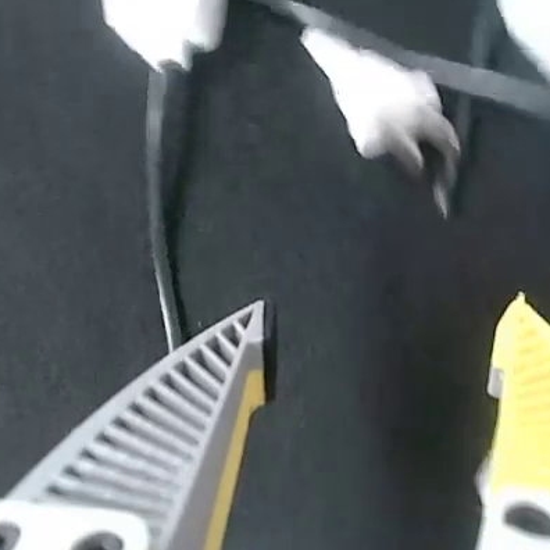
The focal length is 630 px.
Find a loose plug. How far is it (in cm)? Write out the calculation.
Position in the image: (377, 109)
Opposite edges: (350, 135), (436, 90)
Apparent size = sqrt((436 - 350)^2 + (135 - 90)^2) = 97 px
Real size ≈ 2.1 cm
Distance from the camera = focal length * real size / apparent size = 630 * 2.1 / 97 = 13.6 cm
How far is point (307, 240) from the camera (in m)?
0.137
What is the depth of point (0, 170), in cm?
16.6
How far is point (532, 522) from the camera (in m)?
0.072
